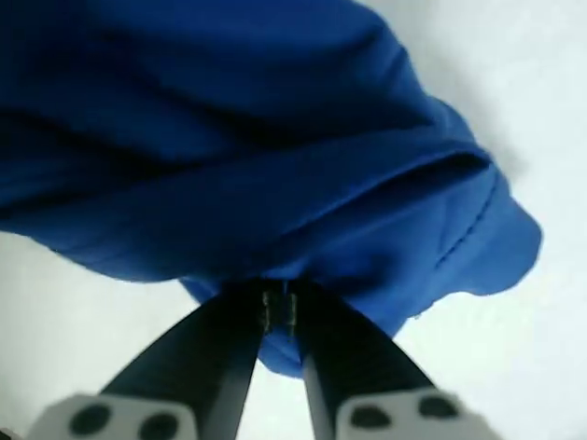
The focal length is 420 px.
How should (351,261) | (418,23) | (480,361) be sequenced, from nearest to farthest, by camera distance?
(418,23), (351,261), (480,361)

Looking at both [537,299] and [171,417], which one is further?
[537,299]

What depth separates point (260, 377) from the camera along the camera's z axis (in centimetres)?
18.7

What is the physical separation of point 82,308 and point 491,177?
163 millimetres

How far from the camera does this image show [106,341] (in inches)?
7.39

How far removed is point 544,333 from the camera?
0.157 metres

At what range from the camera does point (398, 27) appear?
0.361 ft

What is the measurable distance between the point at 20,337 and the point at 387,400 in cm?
18.5

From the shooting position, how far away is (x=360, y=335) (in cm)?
10.2

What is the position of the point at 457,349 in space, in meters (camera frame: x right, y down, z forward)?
(0.064, 0.050, 0.166)

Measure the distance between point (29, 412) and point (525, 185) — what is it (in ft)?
0.848

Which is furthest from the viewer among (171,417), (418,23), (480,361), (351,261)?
(480,361)

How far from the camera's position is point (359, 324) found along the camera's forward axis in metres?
0.106

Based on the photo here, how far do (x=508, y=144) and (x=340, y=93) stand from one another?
2.01 inches

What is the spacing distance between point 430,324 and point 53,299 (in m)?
0.153

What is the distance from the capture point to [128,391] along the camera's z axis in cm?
8.1

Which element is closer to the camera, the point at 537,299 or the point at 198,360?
the point at 198,360

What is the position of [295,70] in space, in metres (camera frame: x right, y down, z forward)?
(0.000, -0.041, 0.114)

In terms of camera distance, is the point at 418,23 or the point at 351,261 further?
the point at 351,261

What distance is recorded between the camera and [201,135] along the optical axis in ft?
0.396

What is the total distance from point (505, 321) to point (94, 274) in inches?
6.17

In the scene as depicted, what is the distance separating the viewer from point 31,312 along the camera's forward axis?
18.4 cm

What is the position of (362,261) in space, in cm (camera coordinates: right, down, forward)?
(2.2, 1.3, 13.5)
